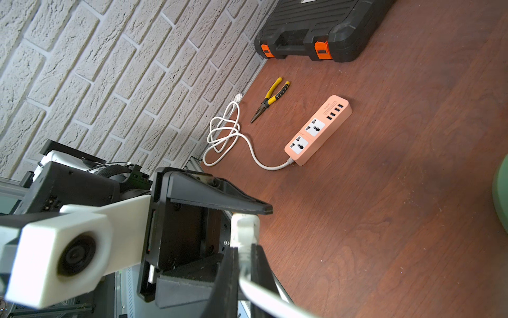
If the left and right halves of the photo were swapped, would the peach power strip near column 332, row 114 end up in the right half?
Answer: no
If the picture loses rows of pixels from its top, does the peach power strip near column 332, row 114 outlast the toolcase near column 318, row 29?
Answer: yes
